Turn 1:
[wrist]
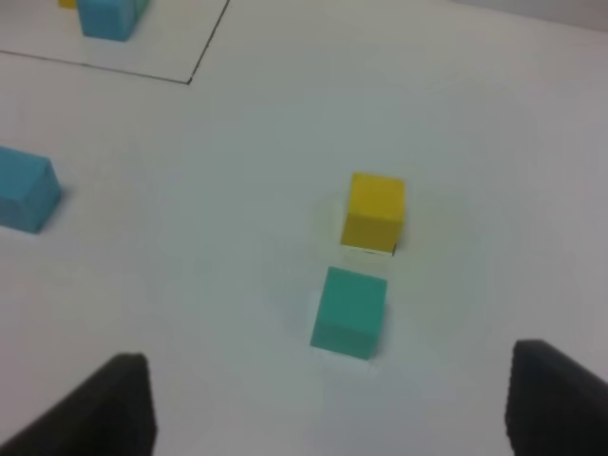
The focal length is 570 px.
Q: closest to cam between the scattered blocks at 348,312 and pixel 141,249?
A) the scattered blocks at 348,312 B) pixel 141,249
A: A
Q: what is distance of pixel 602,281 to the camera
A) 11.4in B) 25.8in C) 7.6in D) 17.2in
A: D
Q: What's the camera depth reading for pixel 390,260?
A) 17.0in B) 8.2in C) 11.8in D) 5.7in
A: A
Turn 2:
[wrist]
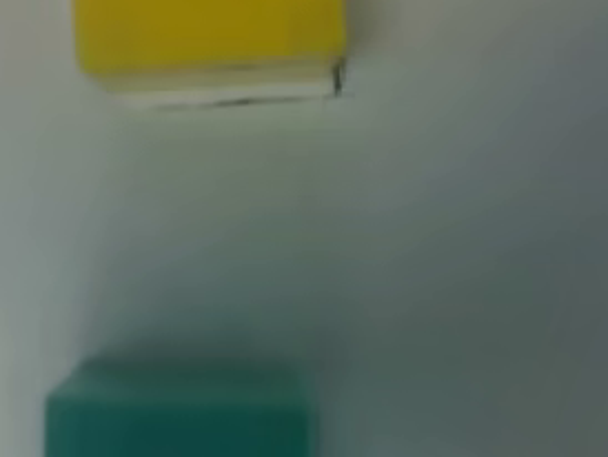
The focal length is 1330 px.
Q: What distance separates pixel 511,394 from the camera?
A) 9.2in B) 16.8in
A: A
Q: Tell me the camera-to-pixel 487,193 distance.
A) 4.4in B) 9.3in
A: B
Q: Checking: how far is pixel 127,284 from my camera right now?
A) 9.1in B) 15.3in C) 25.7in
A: A
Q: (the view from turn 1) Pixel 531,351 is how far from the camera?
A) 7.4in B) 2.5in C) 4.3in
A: C
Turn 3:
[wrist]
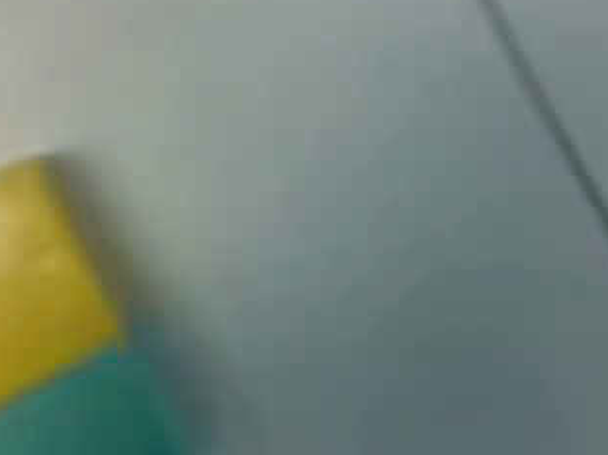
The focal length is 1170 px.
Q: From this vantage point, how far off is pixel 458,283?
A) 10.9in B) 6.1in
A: A
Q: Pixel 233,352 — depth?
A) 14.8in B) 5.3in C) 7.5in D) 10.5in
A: D
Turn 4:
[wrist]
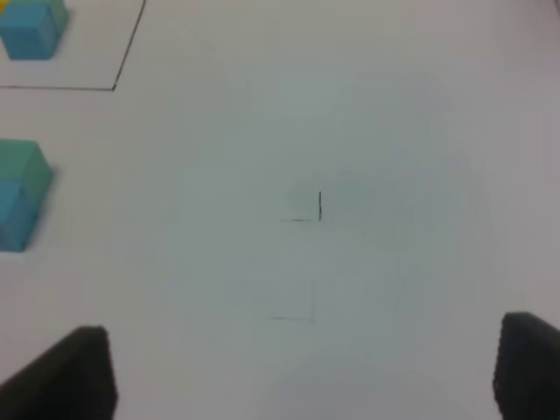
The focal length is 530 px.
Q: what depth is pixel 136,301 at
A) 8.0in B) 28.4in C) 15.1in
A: C
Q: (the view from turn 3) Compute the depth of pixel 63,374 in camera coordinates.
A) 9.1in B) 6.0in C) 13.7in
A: A
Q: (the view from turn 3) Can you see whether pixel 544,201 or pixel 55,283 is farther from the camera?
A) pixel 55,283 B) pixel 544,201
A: B
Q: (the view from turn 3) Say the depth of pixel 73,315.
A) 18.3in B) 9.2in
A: B
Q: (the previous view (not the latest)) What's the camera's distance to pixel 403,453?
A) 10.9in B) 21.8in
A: A
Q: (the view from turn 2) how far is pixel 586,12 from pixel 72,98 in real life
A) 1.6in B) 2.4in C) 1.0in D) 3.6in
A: D
